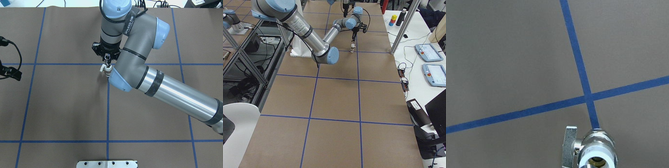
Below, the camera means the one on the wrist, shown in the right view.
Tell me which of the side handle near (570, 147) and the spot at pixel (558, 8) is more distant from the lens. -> The spot at pixel (558, 8)
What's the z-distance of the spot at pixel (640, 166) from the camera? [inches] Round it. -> 12 in
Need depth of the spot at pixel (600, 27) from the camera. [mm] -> 295 mm
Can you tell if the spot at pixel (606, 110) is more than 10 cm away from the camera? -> Yes
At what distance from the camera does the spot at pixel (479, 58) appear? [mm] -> 329 mm
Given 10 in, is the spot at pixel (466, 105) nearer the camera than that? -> No
